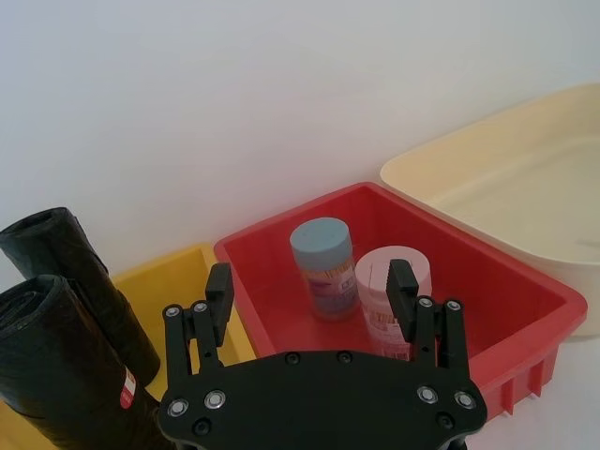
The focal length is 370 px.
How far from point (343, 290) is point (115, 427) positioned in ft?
0.607

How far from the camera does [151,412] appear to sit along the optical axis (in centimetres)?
21.2

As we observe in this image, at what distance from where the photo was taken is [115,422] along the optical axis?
18.6 centimetres

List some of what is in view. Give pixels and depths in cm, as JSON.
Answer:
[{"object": "small red-and-white sticker", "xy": [127, 384], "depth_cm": 19.6}, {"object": "garbage bag", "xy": [80, 369], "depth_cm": 16.8}]

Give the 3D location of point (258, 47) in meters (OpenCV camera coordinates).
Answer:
(-0.037, -0.163, 0.334)

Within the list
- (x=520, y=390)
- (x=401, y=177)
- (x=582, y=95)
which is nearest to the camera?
(x=520, y=390)

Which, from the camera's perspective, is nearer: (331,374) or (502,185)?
(331,374)

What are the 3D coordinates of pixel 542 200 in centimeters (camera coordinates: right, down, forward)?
(27.2, -2.9, 41.0)

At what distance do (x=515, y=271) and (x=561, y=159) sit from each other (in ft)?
1.083

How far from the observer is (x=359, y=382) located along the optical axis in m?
0.106

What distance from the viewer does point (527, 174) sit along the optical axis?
1.503 feet

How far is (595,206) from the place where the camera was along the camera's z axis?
380 mm

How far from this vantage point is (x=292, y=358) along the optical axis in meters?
0.116

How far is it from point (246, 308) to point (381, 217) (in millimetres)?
179

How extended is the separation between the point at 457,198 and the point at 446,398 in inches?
15.18

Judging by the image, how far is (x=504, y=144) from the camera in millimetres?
465

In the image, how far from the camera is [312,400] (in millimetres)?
102

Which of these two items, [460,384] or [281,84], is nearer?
[460,384]
